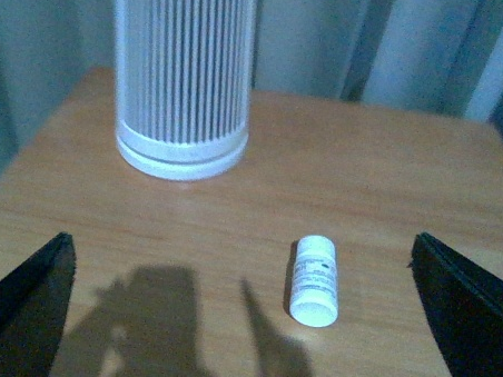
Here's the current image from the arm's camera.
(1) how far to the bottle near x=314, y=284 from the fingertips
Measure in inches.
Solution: roughly 7.7 in
